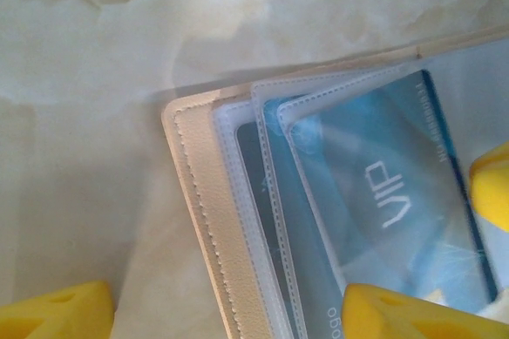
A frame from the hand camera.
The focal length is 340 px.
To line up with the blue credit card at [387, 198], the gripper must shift right.
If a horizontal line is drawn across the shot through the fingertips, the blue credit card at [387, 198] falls above it.
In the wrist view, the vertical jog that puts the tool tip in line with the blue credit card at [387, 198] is 17 millimeters up.
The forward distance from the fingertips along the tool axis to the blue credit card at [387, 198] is 26 millimeters.
